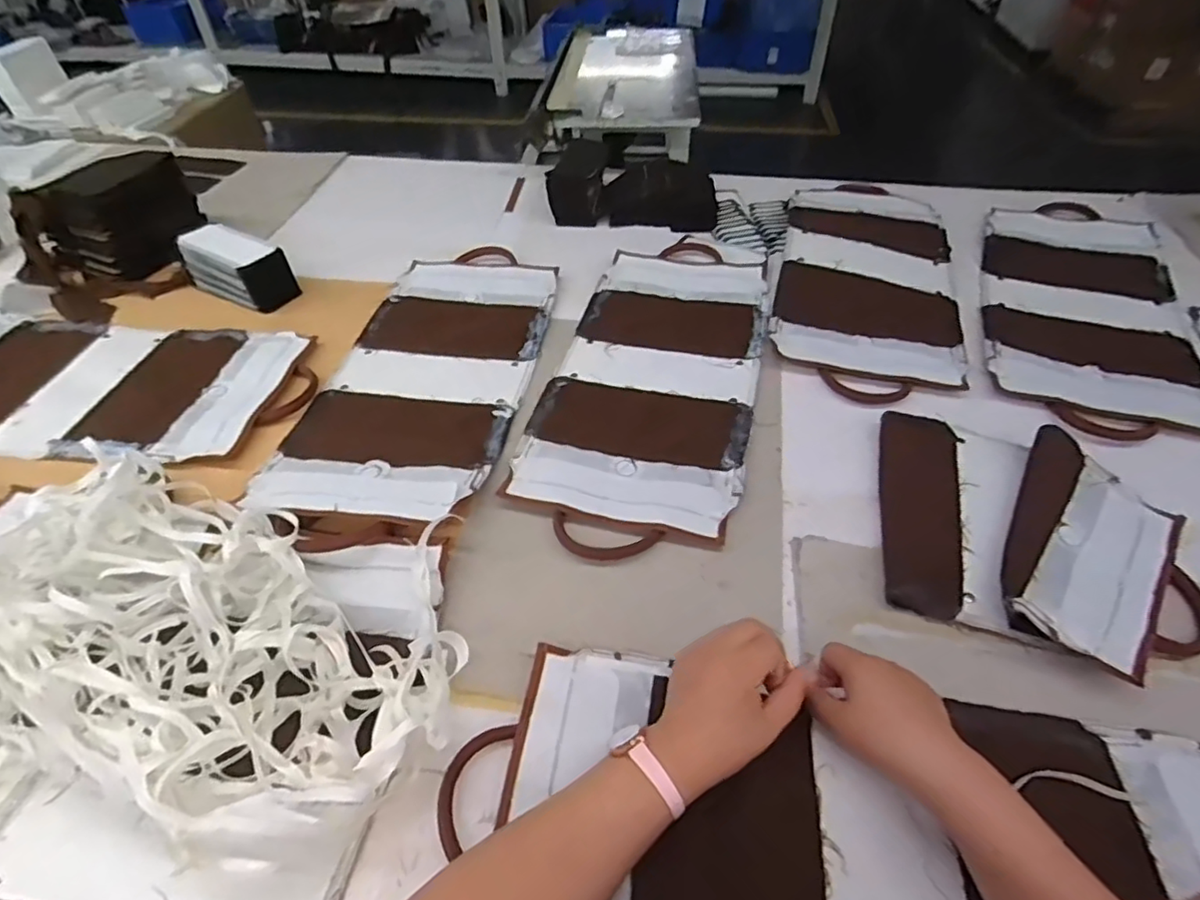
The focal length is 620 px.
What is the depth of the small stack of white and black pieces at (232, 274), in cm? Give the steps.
Edge pixels: (176, 243), (301, 291)
True size ~ 19.7 cm
Apparent size = sqrt((301 - 176)**2 + (291 - 243)**2) = 134 px
Depth = focal length * true size / apparent size = 620 * 19.7 / 134 = 91.1 cm
